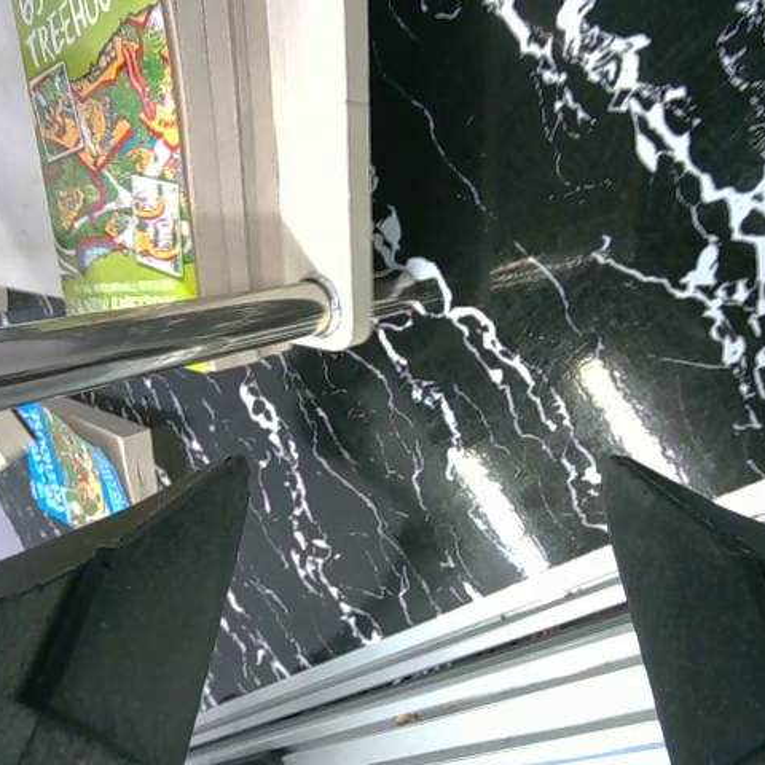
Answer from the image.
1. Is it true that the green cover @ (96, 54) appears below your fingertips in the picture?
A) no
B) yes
A
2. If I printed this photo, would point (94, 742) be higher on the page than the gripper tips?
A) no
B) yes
A
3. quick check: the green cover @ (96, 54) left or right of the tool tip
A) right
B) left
B
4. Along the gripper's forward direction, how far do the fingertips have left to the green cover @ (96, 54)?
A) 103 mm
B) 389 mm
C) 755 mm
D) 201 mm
D
